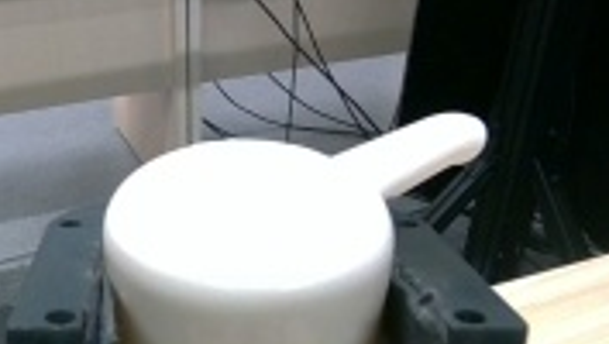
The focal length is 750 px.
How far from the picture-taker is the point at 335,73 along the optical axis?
6.949 ft

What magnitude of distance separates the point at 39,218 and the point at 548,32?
46.80 inches

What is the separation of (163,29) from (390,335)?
152.7 centimetres

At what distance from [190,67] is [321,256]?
153.6 centimetres

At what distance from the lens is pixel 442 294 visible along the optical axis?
8.8 cm

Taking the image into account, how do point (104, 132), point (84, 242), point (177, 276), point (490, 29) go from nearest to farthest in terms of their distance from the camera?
1. point (177, 276)
2. point (84, 242)
3. point (490, 29)
4. point (104, 132)

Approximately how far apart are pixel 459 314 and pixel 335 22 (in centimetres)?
169.1

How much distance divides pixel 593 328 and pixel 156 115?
1.400 m

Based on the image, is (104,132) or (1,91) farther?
(104,132)

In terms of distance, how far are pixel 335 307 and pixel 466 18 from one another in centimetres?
129.5

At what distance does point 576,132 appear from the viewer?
1386 millimetres

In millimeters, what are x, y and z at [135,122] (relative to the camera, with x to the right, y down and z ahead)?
(-452, -133, 1960)

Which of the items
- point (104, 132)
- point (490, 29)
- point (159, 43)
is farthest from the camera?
point (104, 132)

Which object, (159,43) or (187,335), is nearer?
(187,335)

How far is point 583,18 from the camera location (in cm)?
129.3

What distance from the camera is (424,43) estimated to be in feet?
4.372

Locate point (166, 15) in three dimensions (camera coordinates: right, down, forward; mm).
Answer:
(-289, -325, 1547)

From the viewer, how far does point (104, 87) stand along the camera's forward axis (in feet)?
5.110

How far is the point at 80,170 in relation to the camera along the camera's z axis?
6.544ft

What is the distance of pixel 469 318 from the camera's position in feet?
0.278

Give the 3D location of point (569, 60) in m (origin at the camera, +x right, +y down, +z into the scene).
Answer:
(0.423, -0.180, 1.327)

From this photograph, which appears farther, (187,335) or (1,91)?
(1,91)

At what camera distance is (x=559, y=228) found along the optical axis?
142.7 cm
